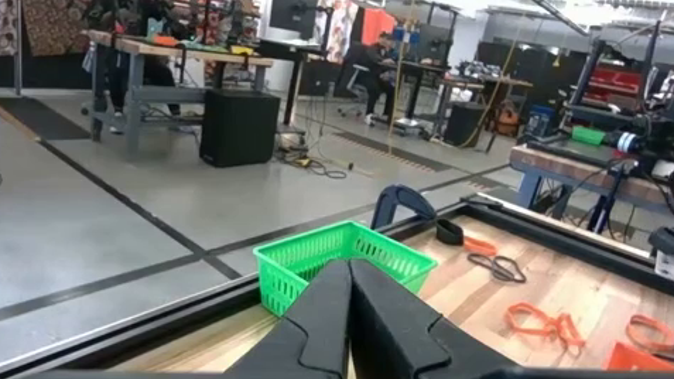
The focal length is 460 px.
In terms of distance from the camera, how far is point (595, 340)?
1.606ft

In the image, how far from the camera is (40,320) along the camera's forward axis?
1564 millimetres

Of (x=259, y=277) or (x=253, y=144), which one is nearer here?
(x=259, y=277)

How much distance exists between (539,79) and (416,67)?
4.254 feet

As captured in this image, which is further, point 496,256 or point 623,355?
point 496,256

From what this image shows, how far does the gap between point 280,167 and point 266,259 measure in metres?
3.56

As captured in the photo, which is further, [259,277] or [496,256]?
[496,256]

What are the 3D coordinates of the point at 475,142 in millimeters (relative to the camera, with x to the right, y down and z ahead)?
(1642, -562, 5586)

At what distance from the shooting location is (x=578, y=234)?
78.5cm

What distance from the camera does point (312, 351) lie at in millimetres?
62

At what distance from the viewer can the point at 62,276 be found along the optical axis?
6.044 feet

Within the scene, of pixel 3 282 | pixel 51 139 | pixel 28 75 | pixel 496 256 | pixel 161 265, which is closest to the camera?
pixel 496 256

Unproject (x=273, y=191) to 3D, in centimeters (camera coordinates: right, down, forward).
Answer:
(-47.2, 1.7, 335.3)

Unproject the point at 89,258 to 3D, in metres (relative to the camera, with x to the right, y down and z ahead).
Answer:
(-1.132, 0.313, 2.015)

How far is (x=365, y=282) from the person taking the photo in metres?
0.09

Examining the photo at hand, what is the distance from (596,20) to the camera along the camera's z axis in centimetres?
447.8

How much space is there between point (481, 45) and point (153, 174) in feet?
12.45

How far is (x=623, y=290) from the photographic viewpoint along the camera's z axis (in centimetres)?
63.1

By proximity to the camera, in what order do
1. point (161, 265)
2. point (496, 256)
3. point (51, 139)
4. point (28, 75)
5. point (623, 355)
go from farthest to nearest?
1. point (28, 75)
2. point (51, 139)
3. point (161, 265)
4. point (496, 256)
5. point (623, 355)

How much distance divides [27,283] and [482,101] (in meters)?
4.86

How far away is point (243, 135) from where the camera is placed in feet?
12.17

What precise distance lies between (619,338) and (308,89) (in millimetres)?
5178

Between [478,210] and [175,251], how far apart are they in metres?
1.81
